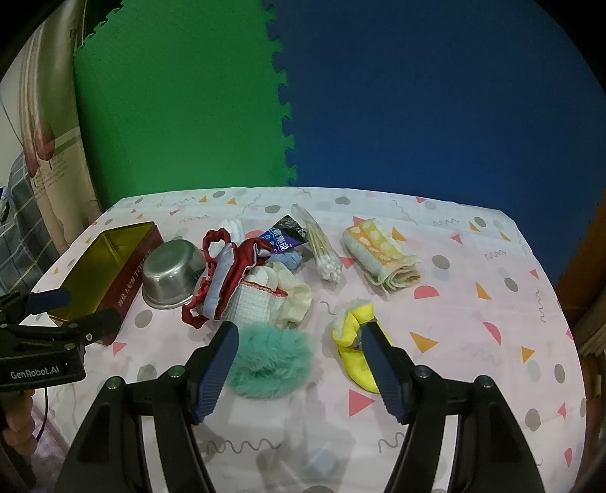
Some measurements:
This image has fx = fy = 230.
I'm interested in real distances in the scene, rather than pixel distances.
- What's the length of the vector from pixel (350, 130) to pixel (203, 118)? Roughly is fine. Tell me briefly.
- I get 34 cm.
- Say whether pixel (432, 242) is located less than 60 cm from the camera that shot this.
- yes
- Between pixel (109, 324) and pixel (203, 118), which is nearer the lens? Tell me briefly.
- That's pixel (109, 324).
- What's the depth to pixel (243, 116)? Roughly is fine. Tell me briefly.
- The camera is 43 cm from pixel (243, 116).
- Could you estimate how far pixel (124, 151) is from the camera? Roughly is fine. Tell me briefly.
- It's roughly 53 cm from the lens.
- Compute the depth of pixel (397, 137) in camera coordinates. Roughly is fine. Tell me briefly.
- About 39 cm.
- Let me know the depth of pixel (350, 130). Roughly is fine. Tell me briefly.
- It's about 41 cm away.
